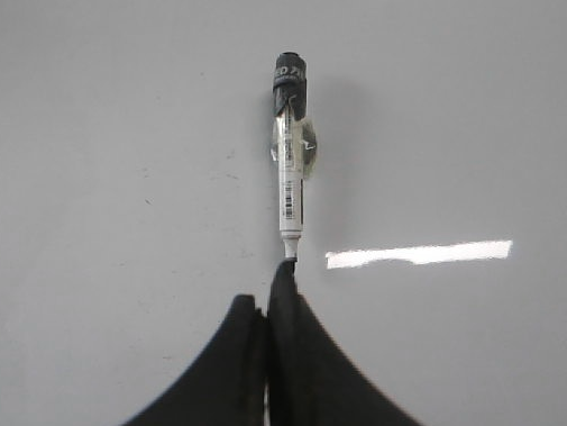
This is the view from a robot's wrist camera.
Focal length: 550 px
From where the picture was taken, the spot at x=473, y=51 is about 0.37 meters away.
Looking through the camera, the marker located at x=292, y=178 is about 0.34 meters away.
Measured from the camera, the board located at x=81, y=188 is 0.36 meters away.
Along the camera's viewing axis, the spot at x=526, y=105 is 0.36 meters out.
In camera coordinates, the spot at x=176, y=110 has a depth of 0.37 meters.
